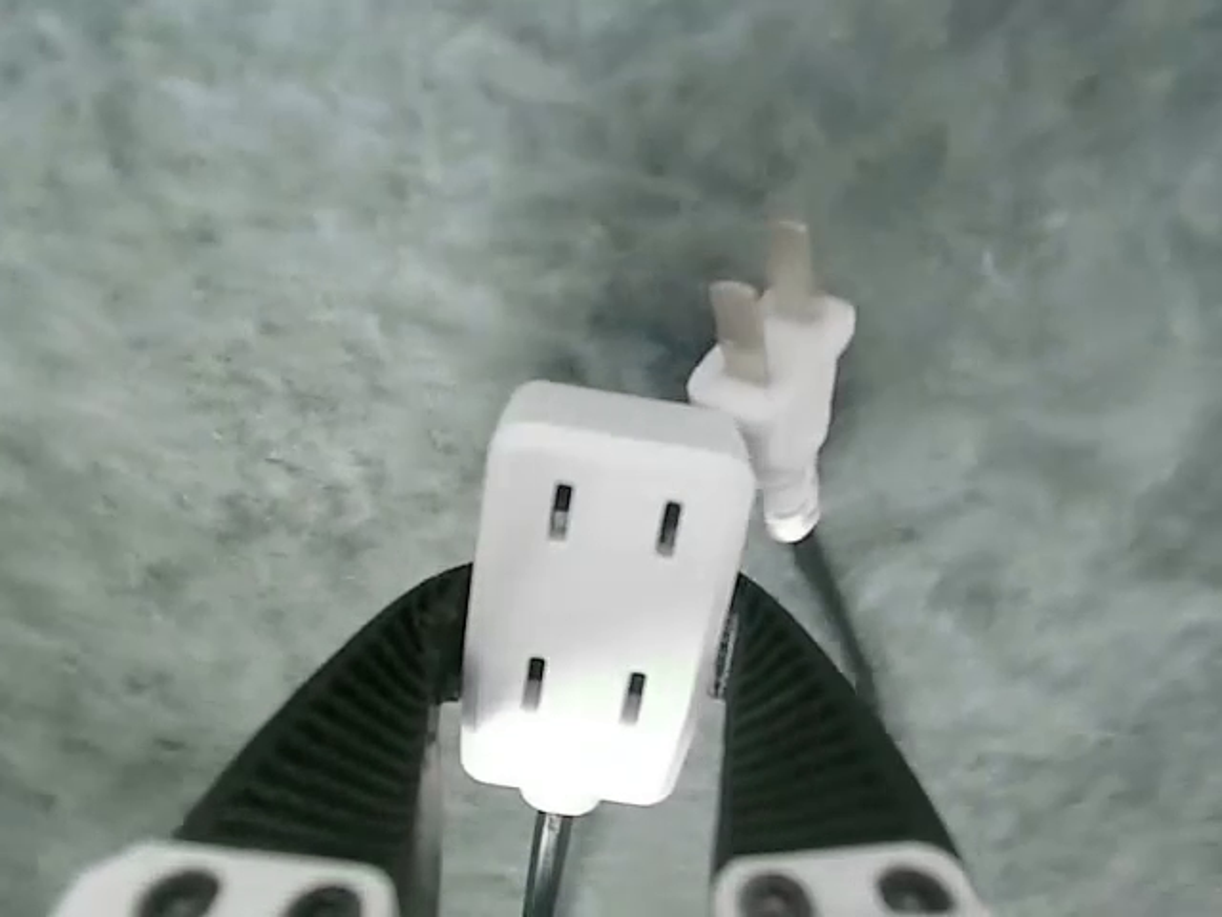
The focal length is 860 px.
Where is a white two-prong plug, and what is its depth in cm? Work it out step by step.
Location: (779, 392)
Opposite edges: (699, 364), (834, 390)
Size in pixels = sqrt((834 - 699)^2 + (390 - 364)^2) = 137 px
Real size ≈ 2.0 cm
Depth = focal length * real size / size in pixels = 860 * 2.0 / 137 = 12.6 cm
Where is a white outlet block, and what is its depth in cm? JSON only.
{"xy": [604, 593], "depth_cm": 10.8}
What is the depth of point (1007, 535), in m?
0.149
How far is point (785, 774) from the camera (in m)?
0.091
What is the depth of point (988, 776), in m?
0.187
